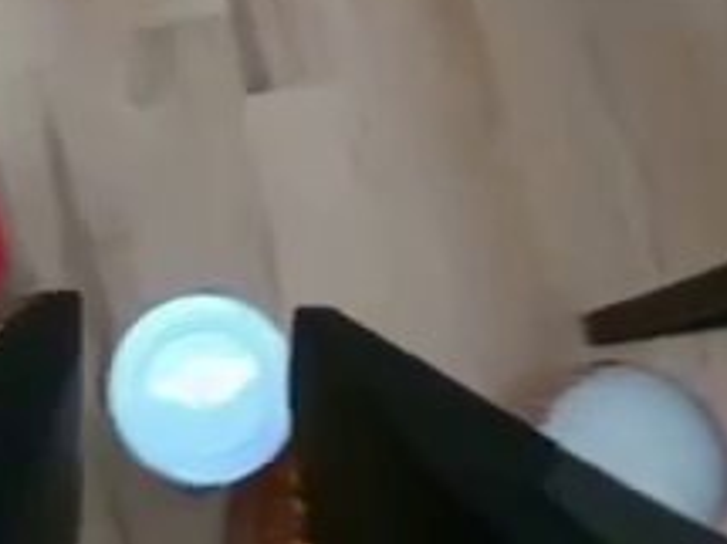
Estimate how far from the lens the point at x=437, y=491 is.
3.0 inches

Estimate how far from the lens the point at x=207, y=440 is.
10.2 inches

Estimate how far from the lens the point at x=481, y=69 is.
15.8 inches

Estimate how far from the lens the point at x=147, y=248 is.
14.6 inches

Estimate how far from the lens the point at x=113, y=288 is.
14.4 inches

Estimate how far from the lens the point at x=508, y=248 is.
15.5 inches

